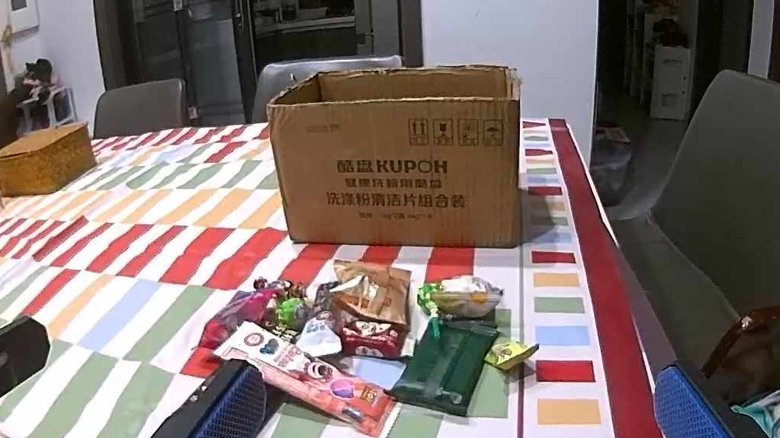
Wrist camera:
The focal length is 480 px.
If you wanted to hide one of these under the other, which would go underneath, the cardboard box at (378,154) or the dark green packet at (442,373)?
The dark green packet.
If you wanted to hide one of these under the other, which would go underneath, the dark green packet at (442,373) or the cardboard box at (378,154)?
The dark green packet.
